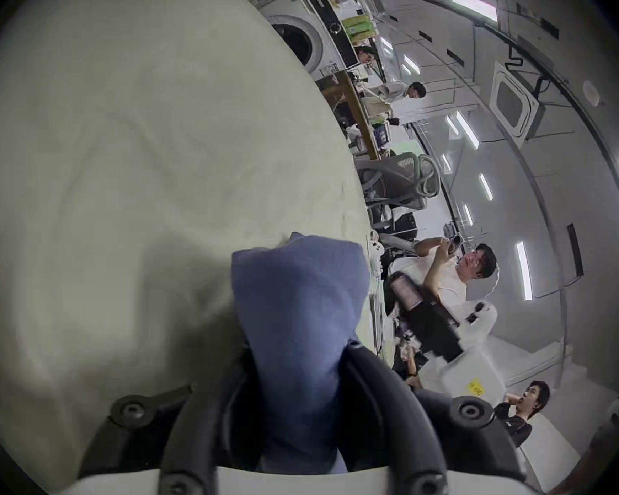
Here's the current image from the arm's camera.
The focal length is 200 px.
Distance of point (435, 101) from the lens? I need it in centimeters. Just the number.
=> 449.4
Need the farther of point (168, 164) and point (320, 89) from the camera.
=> point (320, 89)
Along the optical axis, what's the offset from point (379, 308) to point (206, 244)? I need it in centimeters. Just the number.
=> -56.8
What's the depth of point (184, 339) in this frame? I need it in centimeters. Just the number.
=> 8.3
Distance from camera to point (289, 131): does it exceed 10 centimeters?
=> Yes
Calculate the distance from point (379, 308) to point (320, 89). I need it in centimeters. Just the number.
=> 134.3
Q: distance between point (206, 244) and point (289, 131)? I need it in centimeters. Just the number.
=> 22.9
